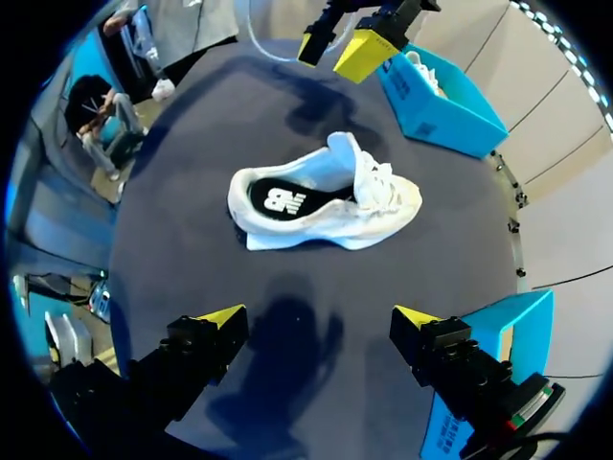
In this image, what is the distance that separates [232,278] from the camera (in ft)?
0.905

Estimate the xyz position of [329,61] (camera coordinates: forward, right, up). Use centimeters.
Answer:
(47.0, 2.9, 56.0)

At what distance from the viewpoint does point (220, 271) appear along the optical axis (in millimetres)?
276

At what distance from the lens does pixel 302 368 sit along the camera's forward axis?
0.828 feet

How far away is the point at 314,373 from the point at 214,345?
25.0 centimetres

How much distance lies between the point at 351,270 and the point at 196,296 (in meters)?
0.244

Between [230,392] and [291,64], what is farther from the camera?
[291,64]

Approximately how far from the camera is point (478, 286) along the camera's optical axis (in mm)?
325

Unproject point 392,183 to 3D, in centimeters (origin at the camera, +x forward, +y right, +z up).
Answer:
(25.5, 9.7, 7.1)

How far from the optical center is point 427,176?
1.232 feet

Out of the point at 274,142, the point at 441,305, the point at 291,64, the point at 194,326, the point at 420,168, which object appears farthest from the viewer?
the point at 291,64

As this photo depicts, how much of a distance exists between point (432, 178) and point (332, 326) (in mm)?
356

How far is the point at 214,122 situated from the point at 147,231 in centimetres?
26.9

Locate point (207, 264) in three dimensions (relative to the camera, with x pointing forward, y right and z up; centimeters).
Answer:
(27.5, -17.4, -4.4)

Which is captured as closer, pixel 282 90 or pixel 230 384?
pixel 230 384

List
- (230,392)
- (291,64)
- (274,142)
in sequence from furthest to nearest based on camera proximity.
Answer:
(291,64), (274,142), (230,392)

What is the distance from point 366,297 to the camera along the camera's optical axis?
29.4 centimetres

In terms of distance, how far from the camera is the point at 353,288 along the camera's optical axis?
0.295 meters

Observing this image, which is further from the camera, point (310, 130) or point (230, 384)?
point (310, 130)

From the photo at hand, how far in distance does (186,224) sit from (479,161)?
747mm

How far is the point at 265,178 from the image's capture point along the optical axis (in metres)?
0.235

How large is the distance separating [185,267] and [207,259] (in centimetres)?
4.4

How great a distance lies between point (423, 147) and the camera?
0.402 metres
